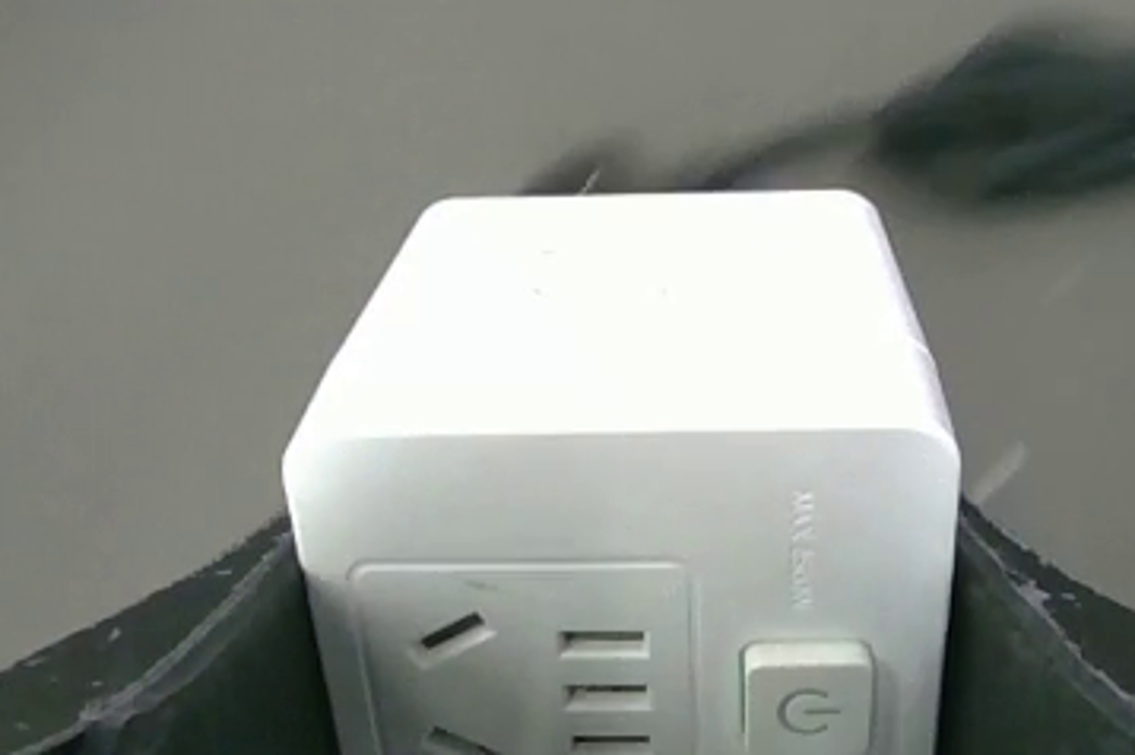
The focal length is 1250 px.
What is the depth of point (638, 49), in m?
0.334
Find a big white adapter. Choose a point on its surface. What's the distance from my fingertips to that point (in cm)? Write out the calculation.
Where the fingertips would meet: at (644, 506), depth: about 14.9 cm
Big white adapter: at (622, 461), depth: about 10.5 cm
Forward = object depth - fingertip depth = 10.5 - 14.9 = -4.4 cm
Right of the fingertips: about -0.1 cm
Down from the fingertips: about -1.0 cm
Distance = sqrt(forward^2 + right^2 + down^2) = sqrt((-4.4)^2 + (-0.1)^2 + (-1.0)^2) = 4.5 cm
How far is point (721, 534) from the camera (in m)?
0.107
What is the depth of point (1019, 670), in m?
0.100
